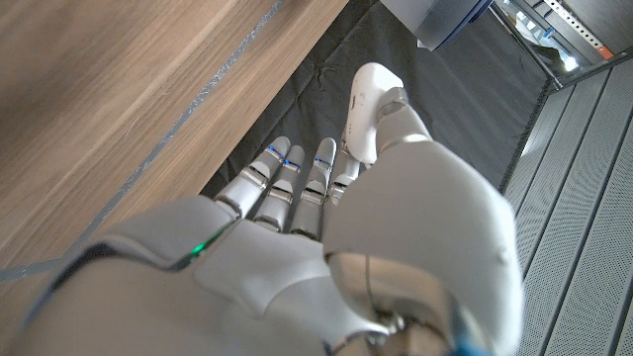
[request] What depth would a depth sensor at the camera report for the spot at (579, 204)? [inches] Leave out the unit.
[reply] 50.8
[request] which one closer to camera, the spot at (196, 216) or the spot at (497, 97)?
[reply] spot at (196, 216)
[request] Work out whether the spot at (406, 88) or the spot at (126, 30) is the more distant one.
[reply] spot at (406, 88)
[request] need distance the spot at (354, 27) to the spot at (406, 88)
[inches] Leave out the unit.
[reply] 10.2
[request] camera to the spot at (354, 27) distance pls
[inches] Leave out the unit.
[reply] 29.0
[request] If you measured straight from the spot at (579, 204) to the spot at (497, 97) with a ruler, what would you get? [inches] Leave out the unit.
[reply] 40.2
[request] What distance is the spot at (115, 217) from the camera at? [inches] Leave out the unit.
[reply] 13.4
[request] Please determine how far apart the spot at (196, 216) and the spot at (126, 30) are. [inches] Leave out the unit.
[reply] 9.4
